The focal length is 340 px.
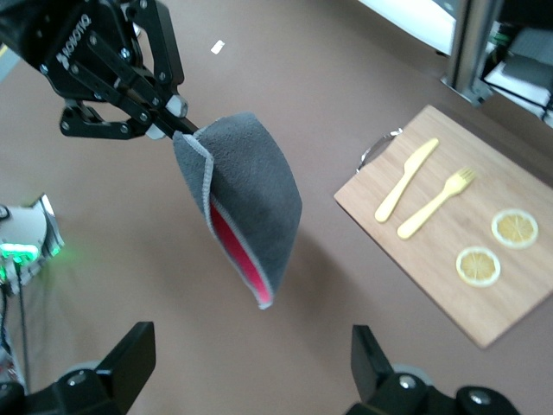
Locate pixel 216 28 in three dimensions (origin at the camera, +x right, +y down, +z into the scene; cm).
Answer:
(-16.2, -46.8, 86.4)

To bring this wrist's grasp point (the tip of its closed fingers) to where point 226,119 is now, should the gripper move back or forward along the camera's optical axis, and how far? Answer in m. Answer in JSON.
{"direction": "forward", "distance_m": 0.135}

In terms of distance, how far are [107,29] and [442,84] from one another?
0.572 m

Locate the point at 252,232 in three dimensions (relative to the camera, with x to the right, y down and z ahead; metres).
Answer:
(-0.024, 0.021, 0.305)

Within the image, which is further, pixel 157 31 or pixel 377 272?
pixel 377 272

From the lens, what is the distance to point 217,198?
0.277 m

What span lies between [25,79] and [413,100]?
1.264 m

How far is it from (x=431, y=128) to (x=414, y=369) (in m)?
0.406

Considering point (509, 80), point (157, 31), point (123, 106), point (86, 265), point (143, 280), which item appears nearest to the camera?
point (157, 31)

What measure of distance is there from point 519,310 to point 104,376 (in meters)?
0.561

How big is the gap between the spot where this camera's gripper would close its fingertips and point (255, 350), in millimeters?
498

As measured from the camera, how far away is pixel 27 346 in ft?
2.724

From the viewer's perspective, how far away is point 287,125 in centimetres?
71.3

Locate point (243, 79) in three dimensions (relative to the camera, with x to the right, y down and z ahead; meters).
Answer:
(-0.084, -0.305, 0.788)

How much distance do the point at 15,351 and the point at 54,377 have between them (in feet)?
0.532

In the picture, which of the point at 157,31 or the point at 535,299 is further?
the point at 535,299

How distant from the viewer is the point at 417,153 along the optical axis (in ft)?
1.931

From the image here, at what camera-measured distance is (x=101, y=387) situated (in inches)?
4.13

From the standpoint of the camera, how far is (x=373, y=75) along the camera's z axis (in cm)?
66.8

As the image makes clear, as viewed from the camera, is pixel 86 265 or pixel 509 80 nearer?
pixel 509 80

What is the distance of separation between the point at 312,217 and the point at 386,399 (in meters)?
0.548

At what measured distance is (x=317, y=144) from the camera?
2.217 ft

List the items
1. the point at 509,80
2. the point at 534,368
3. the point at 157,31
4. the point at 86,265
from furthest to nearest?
the point at 86,265 → the point at 509,80 → the point at 534,368 → the point at 157,31

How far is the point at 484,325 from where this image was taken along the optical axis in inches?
19.44

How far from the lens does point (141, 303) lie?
0.736 m

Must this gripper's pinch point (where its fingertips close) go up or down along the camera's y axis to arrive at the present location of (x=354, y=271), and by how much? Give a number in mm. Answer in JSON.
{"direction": "down", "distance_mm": 51}

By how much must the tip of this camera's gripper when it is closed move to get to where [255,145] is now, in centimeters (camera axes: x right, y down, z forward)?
(-1.1, -11.8, 14.5)
